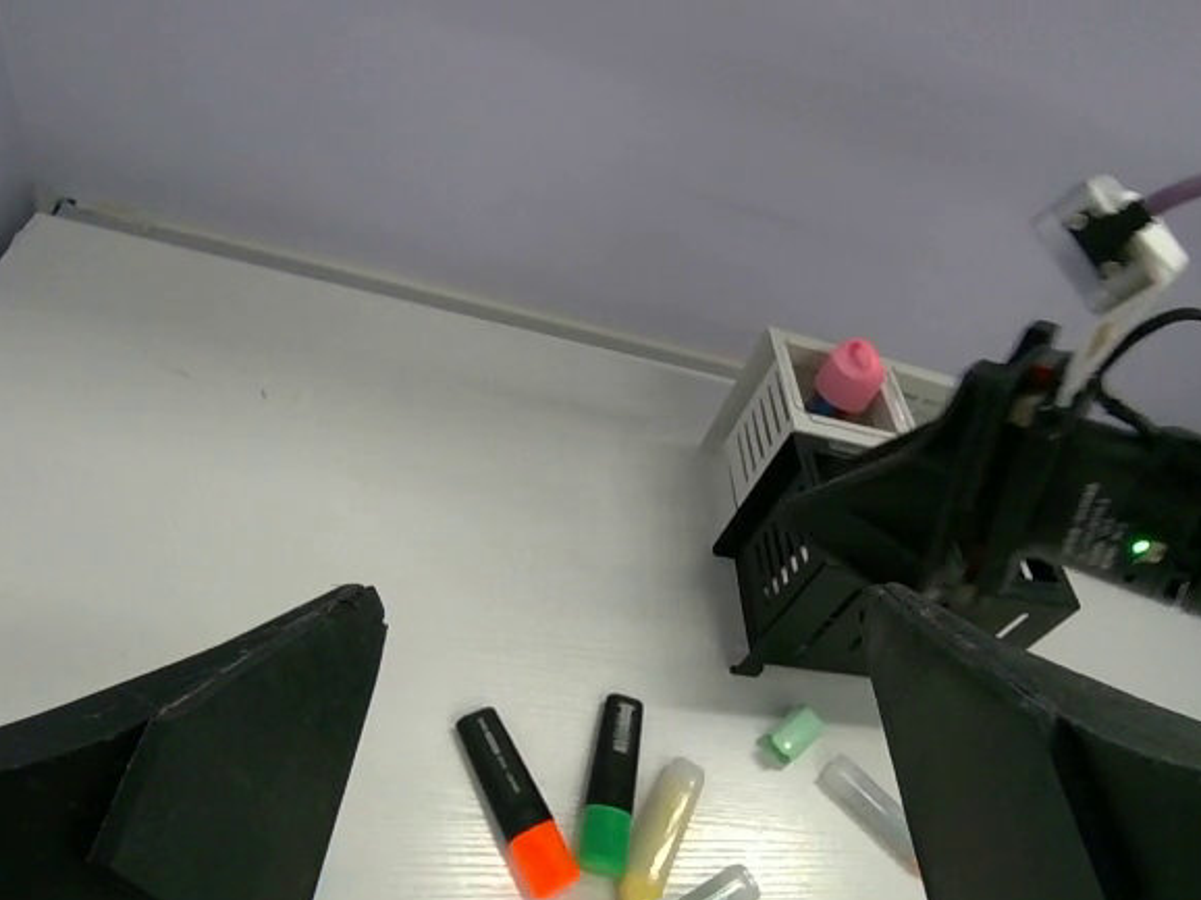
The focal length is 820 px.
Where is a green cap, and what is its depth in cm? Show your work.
Position in the image: (601, 851)
Edges: (600, 874), (608, 808)
Apparent size = √((608 − 600)² + (874 − 808)²) = 66 px
Real size ≈ 3.3 cm
Distance = focal length × real size ÷ apparent size = 820 × 3.3 ÷ 66 = 41.0 cm
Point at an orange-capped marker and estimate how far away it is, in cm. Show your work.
Position in the image: (537, 851)
Edges: (466, 715), (558, 890)
Apparent size = √((558 − 466)² + (890 − 715)²) = 198 px
Real size ≈ 10.2 cm
Distance = focal length × real size ÷ apparent size = 820 × 10.2 ÷ 198 = 42.2 cm
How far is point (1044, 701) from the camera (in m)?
0.088
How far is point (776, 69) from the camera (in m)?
0.585
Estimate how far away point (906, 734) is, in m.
0.128
